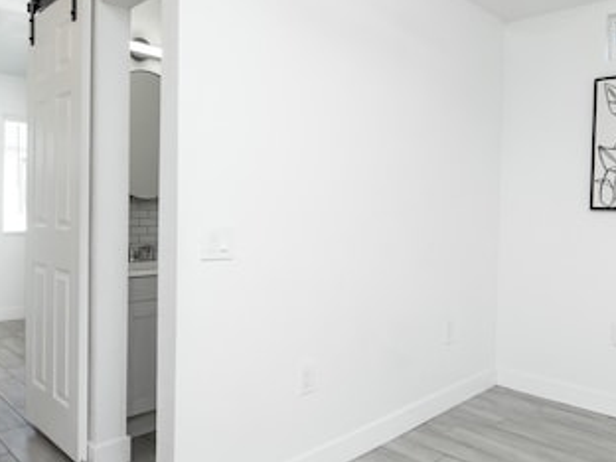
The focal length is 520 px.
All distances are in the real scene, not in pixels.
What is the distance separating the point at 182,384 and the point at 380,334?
1.13 metres

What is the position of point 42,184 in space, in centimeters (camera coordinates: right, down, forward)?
(-133, -25, 293)

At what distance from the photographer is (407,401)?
2966 millimetres

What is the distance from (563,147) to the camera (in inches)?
126

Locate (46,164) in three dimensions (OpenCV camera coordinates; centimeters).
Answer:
(-130, -35, 289)

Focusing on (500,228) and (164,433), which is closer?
(164,433)

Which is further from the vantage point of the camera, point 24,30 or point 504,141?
point 24,30

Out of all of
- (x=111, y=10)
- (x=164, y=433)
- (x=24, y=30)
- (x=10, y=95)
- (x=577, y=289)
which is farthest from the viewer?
(x=10, y=95)

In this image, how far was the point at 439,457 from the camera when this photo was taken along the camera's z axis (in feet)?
8.65

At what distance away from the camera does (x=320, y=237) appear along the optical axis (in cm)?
246

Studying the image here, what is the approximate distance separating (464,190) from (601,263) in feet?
3.18

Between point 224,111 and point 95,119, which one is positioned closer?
point 224,111

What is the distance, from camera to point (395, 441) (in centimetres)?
283

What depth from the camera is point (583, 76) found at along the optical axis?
3.08 metres

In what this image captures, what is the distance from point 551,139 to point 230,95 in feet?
7.42

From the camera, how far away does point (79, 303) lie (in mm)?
2572

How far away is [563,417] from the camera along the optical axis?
3022 mm

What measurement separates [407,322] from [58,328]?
5.81ft

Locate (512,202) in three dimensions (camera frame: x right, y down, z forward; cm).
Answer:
(145, -20, 349)

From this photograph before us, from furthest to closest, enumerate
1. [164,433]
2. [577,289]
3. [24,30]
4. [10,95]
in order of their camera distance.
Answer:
[10,95] > [24,30] > [577,289] > [164,433]

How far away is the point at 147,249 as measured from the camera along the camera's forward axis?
11.4 feet

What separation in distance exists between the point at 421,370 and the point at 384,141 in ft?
4.44

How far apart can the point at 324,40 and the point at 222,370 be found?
1.50 metres
